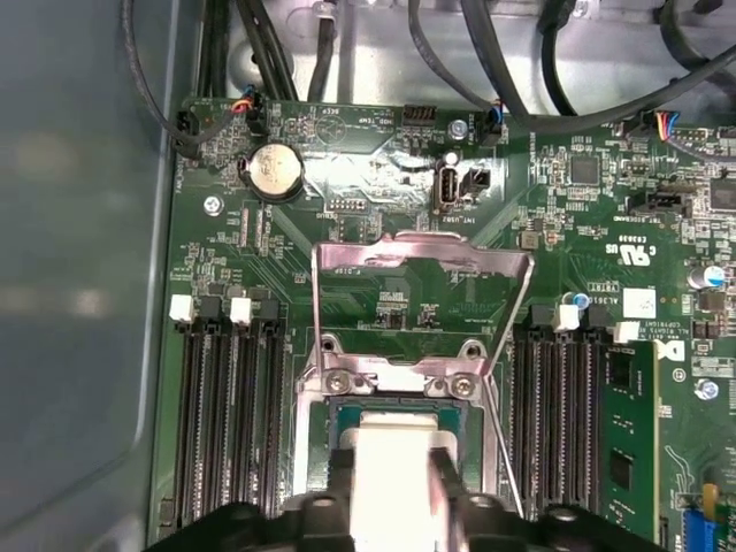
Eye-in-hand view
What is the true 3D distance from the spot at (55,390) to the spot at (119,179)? 6.5 centimetres
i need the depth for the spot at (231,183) 17.7 centimetres
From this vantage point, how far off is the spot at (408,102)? 19.6 centimetres
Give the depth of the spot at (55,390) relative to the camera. 11.5 centimetres
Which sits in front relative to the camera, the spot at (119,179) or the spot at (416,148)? The spot at (119,179)
